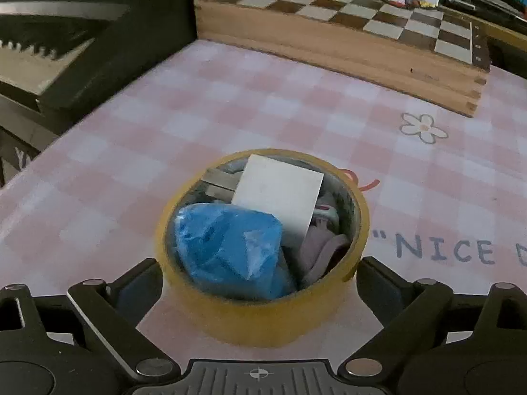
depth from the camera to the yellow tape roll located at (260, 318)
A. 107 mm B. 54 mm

A

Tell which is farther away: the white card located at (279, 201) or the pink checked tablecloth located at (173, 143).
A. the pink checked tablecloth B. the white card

A

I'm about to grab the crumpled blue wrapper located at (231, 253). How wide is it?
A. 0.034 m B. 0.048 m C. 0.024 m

A

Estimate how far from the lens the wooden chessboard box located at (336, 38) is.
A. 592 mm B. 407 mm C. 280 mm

C

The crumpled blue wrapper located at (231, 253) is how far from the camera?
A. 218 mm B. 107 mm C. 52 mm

B

